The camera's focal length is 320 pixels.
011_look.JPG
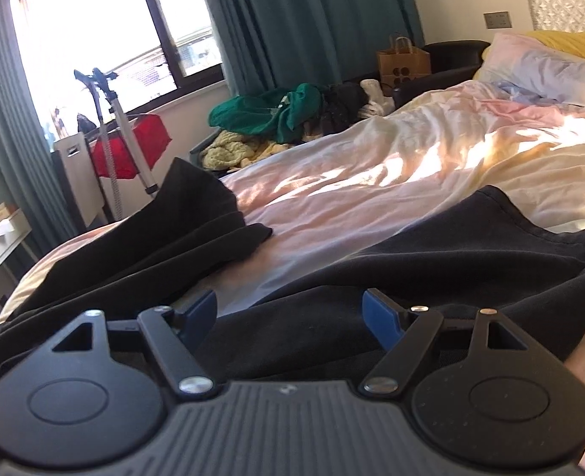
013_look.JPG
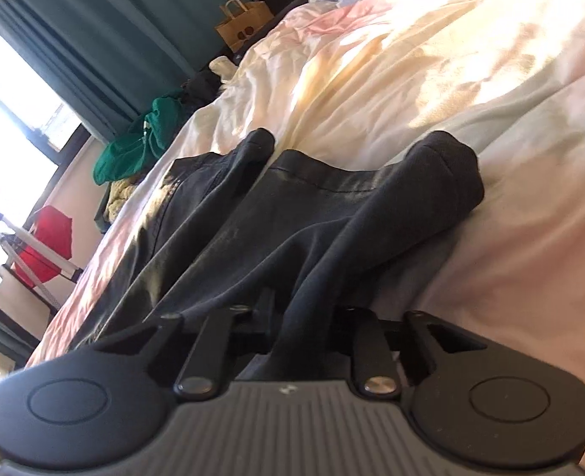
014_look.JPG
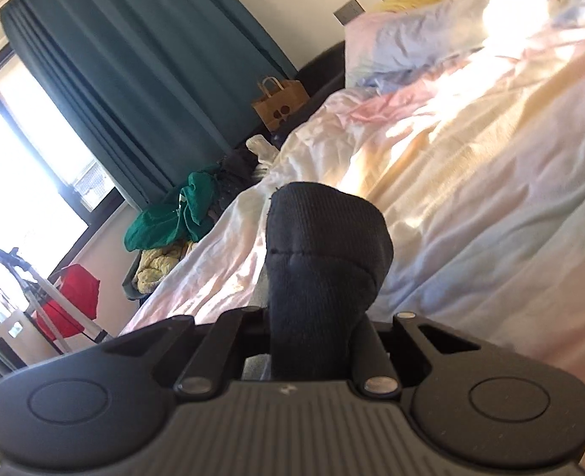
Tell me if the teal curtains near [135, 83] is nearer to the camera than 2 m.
Yep.

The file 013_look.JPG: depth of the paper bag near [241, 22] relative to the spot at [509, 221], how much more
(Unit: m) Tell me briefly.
The paper bag near [241, 22] is 1.17 m farther back.

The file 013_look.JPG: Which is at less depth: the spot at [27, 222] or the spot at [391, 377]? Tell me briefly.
The spot at [391, 377].

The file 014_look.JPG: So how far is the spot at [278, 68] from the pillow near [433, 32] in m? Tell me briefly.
Approximately 1.45 m.

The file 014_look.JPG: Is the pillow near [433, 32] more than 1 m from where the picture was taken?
Nope.

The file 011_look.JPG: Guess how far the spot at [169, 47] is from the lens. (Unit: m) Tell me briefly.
It's 1.50 m away.

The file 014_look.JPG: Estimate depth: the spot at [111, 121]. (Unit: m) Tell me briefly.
1.38 m from the camera.

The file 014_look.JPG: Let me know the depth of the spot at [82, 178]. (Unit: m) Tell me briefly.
About 1.53 m from the camera.

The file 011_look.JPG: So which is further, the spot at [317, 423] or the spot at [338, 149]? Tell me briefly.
The spot at [338, 149], by depth.

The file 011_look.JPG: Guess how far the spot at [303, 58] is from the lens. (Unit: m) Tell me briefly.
Maybe 1.55 m.

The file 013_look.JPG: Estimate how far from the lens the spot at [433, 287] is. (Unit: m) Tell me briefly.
0.15 m, roughly.

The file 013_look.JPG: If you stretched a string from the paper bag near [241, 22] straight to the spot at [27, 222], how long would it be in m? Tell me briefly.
Straight line: 1.63 m.

